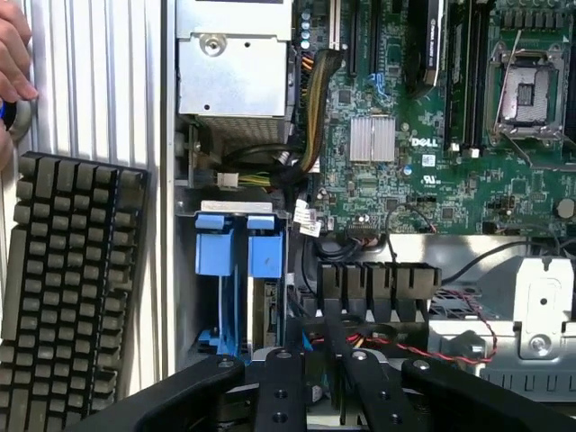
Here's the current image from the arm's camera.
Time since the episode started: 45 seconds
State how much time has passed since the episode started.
45 seconds have passed since the episode started.
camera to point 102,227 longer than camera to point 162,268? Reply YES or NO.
YES
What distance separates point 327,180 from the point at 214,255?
173 millimetres
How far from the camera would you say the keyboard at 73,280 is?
352 millimetres
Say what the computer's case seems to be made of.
The case seems to be made of metal.
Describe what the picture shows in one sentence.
An open Dell computer with a green circuit board, cables and blue drive brackets lies beside a dark keyboard, with part of a person's hand at the left edge and black gripper parts at the bottom.
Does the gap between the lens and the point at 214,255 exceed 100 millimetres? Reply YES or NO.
YES
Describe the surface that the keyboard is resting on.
It is resting on a silvery, ridged surface that looks like metal.
